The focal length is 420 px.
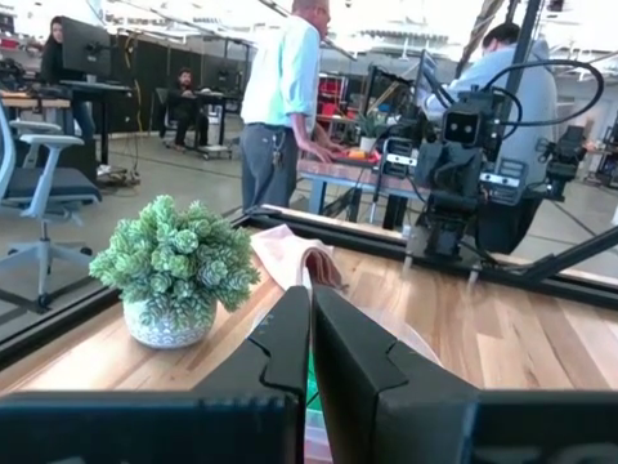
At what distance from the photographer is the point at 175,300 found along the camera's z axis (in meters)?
0.36

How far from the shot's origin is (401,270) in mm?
715

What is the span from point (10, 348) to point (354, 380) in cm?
39.4

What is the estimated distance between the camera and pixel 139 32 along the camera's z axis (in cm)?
454.2

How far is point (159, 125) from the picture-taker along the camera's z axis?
509.8 centimetres

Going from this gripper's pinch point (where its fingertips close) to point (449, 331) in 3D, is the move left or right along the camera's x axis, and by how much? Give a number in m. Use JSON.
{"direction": "right", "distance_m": 0.172}

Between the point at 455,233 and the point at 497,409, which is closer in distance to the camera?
the point at 497,409

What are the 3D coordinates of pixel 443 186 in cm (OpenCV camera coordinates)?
(19.2, -6.6, 61.6)

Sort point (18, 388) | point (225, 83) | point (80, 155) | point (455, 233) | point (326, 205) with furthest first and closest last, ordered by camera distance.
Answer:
point (225, 83) → point (80, 155) → point (326, 205) → point (455, 233) → point (18, 388)

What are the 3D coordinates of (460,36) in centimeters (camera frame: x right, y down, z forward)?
(158.6, -205.9, 451.8)

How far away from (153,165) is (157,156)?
474 mm

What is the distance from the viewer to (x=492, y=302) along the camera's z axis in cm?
64.1

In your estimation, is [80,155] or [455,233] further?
[80,155]

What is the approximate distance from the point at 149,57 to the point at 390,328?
511.1 cm

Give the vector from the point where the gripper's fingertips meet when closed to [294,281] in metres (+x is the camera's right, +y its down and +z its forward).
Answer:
(-0.023, 0.048, 0.461)

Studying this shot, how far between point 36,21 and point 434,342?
445.0 cm

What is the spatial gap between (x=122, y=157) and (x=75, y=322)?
443.8cm

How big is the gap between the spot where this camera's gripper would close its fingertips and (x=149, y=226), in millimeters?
306

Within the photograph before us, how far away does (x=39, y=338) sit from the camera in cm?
37.2

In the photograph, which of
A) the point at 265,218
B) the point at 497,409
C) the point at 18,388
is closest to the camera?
the point at 497,409

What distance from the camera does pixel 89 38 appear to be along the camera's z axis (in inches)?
128.88

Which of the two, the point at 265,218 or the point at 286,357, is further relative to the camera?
the point at 265,218

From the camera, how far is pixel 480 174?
0.59 metres

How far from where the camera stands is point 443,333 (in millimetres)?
523

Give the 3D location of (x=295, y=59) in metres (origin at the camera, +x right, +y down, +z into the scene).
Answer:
(-0.059, -0.700, 1.702)

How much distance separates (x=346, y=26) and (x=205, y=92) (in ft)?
5.96

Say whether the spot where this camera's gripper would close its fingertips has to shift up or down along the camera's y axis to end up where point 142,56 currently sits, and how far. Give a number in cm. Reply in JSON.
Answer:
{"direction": "up", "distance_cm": 203.1}
